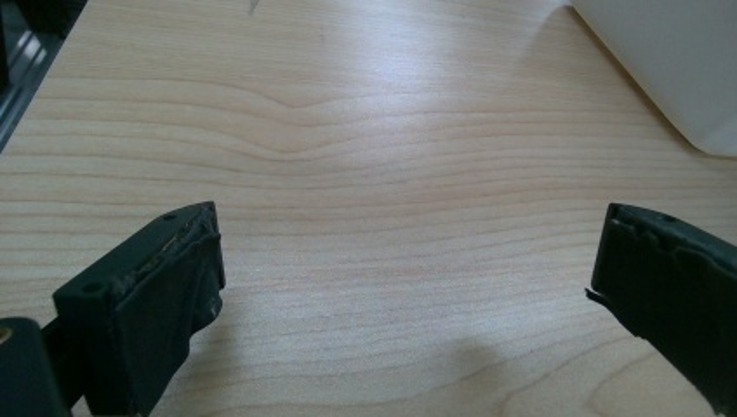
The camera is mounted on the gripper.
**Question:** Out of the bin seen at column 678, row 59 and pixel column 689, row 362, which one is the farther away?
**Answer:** bin seen at column 678, row 59

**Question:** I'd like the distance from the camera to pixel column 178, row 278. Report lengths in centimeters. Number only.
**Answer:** 6.7

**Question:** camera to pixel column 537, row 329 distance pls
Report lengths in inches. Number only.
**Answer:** 4.7

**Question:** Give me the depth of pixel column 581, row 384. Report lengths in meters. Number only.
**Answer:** 0.113

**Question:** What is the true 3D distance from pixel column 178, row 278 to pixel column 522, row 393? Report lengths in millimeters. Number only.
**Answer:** 97

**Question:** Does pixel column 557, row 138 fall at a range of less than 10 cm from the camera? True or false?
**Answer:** False.

